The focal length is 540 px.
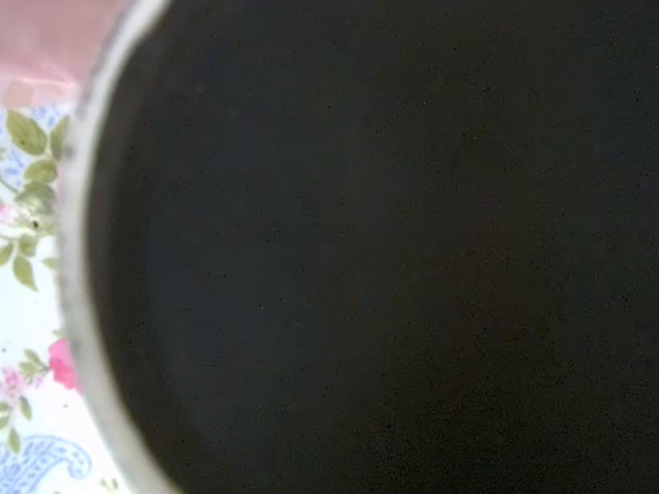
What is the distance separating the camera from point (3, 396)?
0.185 m

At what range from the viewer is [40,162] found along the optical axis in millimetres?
170

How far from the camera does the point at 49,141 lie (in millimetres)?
169

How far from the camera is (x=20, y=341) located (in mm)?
181

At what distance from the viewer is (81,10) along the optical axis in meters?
0.132

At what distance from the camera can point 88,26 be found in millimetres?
138

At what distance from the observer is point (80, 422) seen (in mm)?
181

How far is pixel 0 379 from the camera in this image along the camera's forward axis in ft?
0.605

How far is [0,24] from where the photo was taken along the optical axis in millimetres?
121
